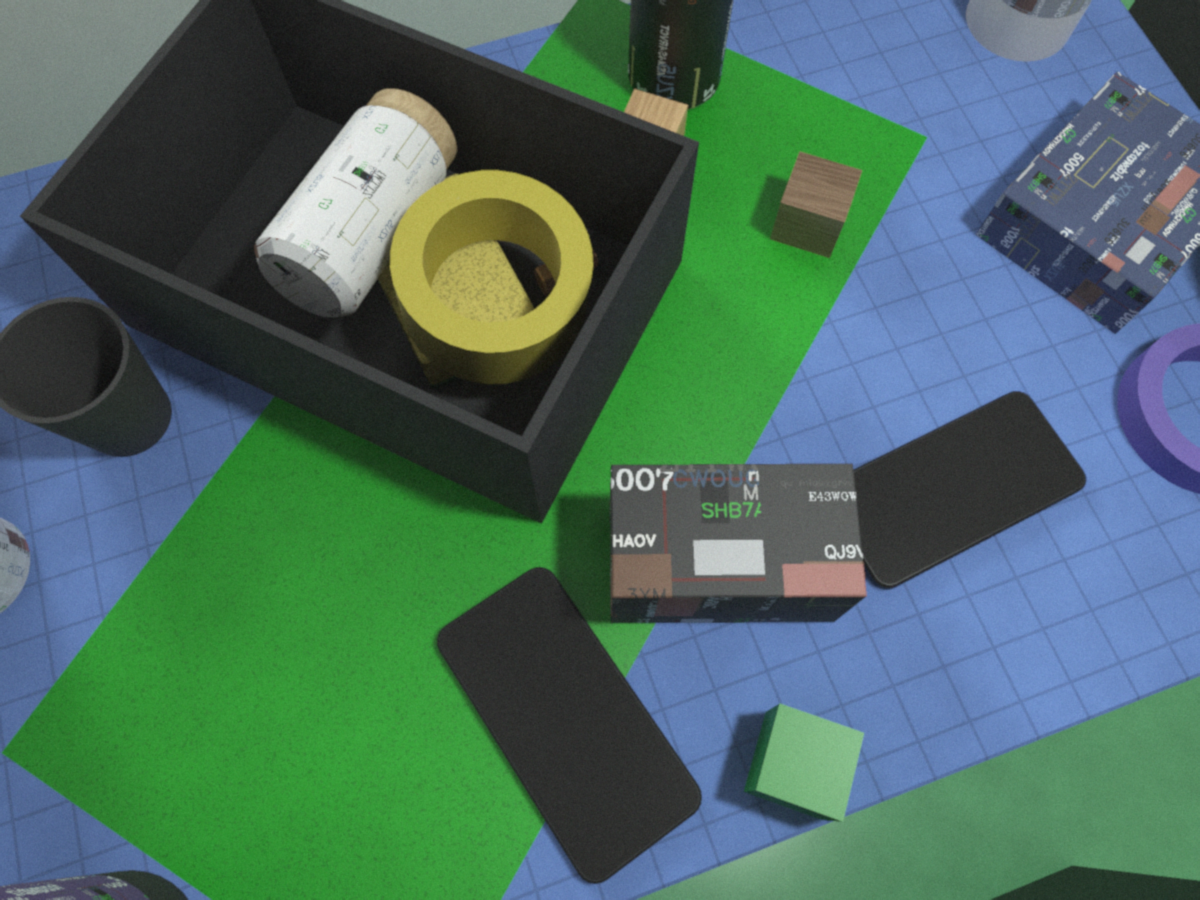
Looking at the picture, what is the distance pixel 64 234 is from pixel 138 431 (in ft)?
0.388

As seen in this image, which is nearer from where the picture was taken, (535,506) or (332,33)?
(535,506)

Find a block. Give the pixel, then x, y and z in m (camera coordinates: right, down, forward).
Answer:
(815, 204), at (0.134, -0.153, 0.593)

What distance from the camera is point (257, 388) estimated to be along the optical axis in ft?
1.950

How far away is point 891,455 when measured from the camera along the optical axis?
570 mm

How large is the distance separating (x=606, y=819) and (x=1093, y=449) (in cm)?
36.4

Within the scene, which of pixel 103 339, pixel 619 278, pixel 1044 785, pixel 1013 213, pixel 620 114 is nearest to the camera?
pixel 619 278

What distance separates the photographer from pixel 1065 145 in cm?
60.2

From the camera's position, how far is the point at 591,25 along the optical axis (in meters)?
0.697

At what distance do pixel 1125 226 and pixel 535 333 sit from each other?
36.9 cm

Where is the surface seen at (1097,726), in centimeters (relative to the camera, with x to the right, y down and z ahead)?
(69.1, 38.4, 132.1)

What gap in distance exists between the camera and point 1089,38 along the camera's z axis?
69.3cm

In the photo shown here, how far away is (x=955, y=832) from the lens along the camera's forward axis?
1.273 meters

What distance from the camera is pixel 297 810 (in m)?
0.507

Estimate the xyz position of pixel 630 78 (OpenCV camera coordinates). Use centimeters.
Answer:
(2.1, -26.0, 66.7)

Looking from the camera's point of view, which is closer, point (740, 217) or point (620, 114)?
point (620, 114)

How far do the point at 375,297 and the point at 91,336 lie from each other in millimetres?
166

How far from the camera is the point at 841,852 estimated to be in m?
1.264
